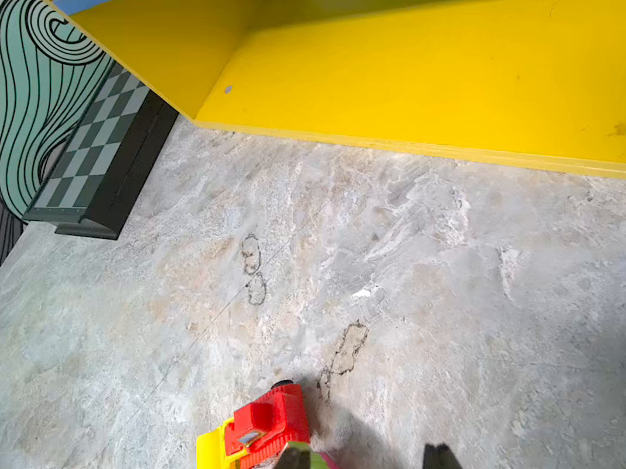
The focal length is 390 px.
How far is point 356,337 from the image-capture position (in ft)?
0.68

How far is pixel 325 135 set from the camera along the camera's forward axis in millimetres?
280

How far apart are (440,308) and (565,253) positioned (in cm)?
6.0

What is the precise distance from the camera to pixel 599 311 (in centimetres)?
14.5

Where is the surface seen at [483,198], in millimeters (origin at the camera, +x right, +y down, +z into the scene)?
(89, -17, 194)

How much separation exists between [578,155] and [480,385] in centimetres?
10.4

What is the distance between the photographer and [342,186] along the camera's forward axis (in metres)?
0.26

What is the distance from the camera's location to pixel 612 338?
0.14 m

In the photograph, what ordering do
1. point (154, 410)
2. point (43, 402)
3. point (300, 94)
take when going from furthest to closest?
point (43, 402)
point (300, 94)
point (154, 410)

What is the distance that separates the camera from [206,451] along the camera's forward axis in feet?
0.70

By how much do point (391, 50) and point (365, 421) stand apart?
0.726 ft

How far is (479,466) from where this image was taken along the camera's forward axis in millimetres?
151

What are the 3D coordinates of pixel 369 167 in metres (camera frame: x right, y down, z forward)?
(0.038, -0.040, 0.251)

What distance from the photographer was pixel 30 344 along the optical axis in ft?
1.44

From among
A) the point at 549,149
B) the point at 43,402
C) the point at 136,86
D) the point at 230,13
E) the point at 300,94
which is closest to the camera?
the point at 549,149

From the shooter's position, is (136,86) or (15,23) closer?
(136,86)

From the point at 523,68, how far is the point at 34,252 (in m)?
0.58

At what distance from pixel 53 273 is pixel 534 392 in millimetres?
503

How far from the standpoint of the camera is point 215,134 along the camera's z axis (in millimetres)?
387

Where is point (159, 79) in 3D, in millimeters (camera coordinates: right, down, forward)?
(-138, -133, 384)

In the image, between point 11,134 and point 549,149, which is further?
point 11,134

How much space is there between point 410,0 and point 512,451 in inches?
10.74
